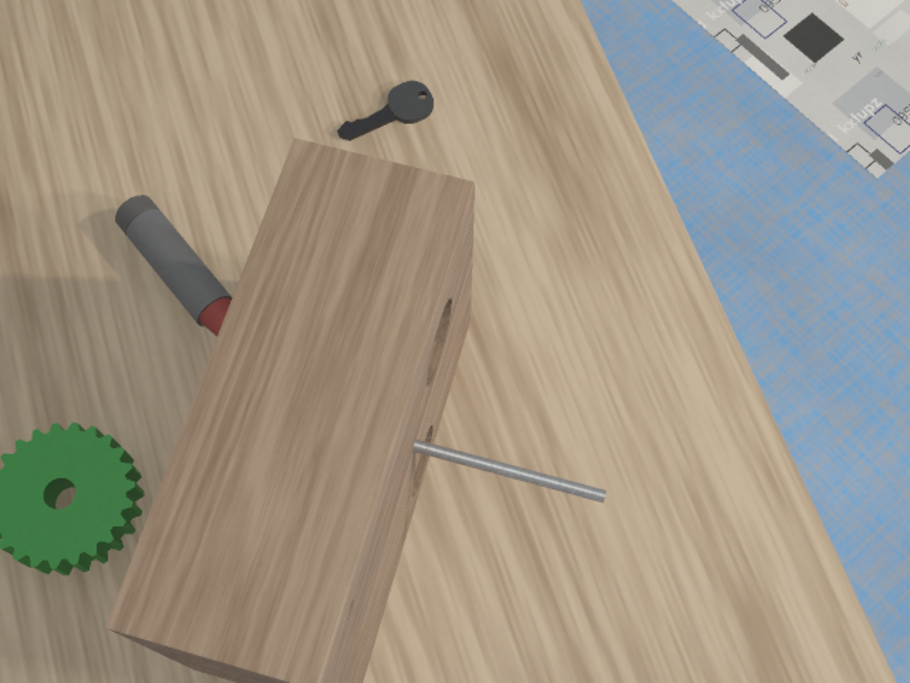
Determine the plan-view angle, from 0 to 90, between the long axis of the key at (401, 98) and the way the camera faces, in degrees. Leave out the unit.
62
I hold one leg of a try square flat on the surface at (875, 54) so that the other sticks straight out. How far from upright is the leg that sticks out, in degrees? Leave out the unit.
0
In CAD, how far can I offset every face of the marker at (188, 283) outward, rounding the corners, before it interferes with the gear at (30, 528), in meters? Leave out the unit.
0.051
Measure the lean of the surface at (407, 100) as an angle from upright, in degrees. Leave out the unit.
90
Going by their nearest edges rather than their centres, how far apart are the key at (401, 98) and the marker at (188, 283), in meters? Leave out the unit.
0.076
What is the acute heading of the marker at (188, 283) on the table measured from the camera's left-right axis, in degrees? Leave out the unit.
50
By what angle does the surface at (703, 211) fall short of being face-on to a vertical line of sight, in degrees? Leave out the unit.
0
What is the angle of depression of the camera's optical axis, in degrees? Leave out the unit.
68
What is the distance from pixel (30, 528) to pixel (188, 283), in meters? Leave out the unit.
0.103
